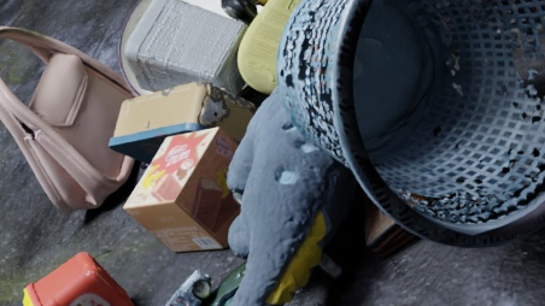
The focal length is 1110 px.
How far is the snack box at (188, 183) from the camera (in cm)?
110.4
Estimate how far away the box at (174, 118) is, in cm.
120.8
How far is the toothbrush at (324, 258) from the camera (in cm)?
98.0
